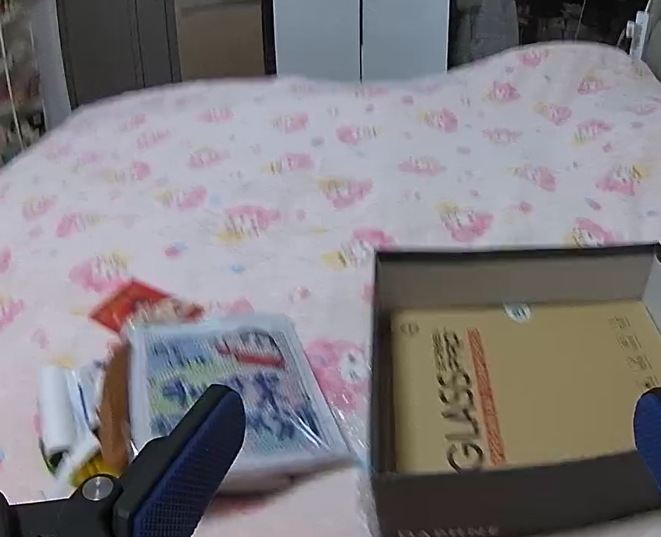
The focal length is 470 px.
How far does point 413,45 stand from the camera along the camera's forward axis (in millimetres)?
1854

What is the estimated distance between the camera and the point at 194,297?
55.1cm

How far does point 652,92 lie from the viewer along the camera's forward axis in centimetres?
92.1

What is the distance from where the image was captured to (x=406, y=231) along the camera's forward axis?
62.5 centimetres

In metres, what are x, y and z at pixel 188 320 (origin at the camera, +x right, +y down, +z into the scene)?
(-0.164, 0.058, 0.518)

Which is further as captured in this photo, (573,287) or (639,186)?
(639,186)

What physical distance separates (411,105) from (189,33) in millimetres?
1490

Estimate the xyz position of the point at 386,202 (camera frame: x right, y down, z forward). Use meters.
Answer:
(0.082, -0.098, 0.691)

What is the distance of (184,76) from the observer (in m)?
2.08

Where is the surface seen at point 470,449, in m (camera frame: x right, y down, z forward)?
(0.104, 0.143, 0.336)

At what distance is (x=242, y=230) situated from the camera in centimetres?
66.7

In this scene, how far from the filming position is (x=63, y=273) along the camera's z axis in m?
0.60

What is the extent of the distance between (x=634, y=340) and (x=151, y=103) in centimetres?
126.0

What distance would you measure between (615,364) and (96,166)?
1.00m

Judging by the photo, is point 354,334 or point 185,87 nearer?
point 354,334

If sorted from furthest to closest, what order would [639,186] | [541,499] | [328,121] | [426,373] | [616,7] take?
[616,7], [328,121], [639,186], [426,373], [541,499]

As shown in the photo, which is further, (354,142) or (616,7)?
(616,7)

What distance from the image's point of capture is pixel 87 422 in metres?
0.37

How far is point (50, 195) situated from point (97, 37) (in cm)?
215.9

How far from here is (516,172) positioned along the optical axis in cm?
74.9

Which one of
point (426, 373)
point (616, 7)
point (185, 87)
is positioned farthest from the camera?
point (616, 7)

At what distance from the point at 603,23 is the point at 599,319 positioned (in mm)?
1949

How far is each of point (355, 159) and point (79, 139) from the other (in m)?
0.78
